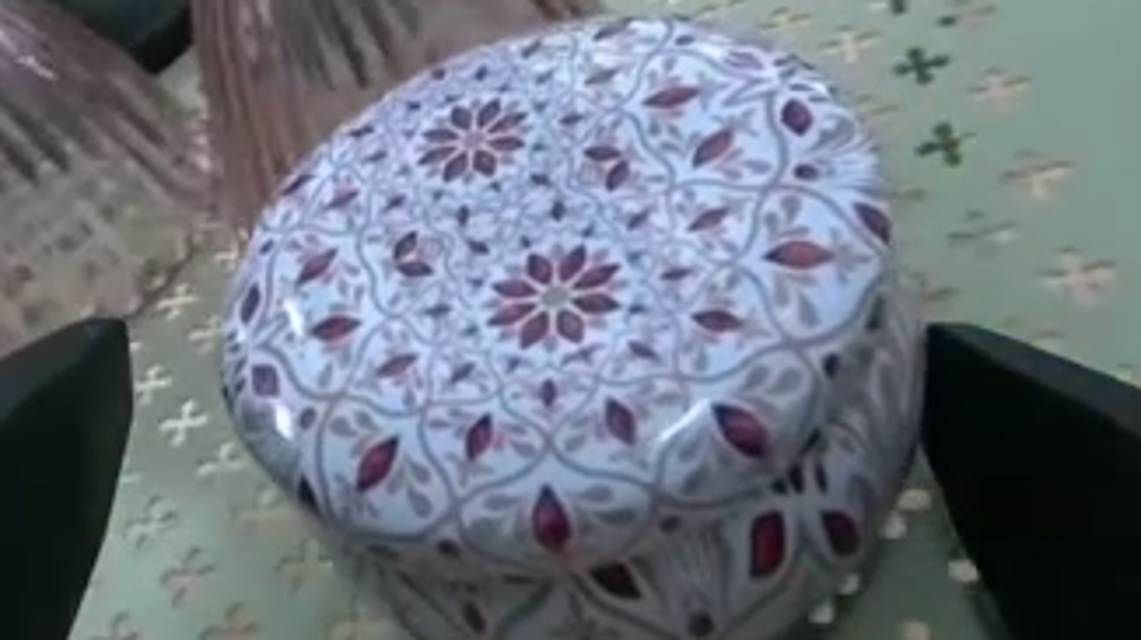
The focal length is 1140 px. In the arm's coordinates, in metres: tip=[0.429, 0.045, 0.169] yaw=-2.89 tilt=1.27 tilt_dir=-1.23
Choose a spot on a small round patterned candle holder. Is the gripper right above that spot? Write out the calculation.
Small round patterned candle holder: at (565, 344)
Where the gripper would land: (531, 369)
Error right in the image ≈ 0.006 m
Error up in the image ≈ -0.016 m, ignoring height (the point only appears above the landing spot because of the viewpoint)
Image right, in the arm's axes = (cos(yaw), sin(yaw)) = (cos(-2.89), sin(-2.89)) = (-0.969, -0.249)
Image up, in the arm's axes = (-sin(yaw), cos(yaw)) = (0.249, -0.969)
Move = error right × image right + error up × image up = 0.006 × (-0.969, -0.249) + (-0.016) × (0.249, -0.969) = (-0.010, 0.014) m
Target = tip + move = (0.429, 0.045) + (-0.010, 0.014) = (0.419, 0.059) m
Distance to move = √((-0.010)² + 0.014²) = 0.017 m
Lined up (within 0.02 m)? 0.017 < 0.02, so yes
